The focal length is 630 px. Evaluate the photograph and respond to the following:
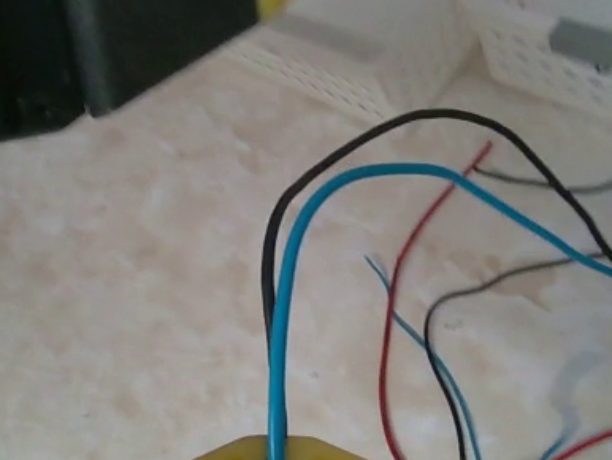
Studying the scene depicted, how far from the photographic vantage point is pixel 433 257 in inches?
14.71

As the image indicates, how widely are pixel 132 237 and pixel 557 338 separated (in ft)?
0.983

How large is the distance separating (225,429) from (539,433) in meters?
0.174

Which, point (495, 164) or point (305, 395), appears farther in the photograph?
point (495, 164)

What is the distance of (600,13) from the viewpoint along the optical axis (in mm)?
407

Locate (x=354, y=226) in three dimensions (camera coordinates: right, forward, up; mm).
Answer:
(31, 403, 2)

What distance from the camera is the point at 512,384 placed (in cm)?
32.6

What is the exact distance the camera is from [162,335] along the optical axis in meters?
0.416

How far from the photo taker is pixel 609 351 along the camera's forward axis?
0.317 metres

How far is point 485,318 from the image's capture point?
0.346 m

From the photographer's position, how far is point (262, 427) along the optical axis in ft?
1.189

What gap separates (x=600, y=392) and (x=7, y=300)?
42.0 cm

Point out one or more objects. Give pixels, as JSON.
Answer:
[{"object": "black wire", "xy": [270, 265]}]

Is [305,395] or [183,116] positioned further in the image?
[183,116]

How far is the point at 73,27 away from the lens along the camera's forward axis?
10.7cm

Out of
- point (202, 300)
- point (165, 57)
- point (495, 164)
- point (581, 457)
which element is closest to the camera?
point (165, 57)

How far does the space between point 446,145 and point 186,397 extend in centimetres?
23.1

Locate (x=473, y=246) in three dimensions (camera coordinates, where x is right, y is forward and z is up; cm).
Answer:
(9.7, 36.8, -1.0)
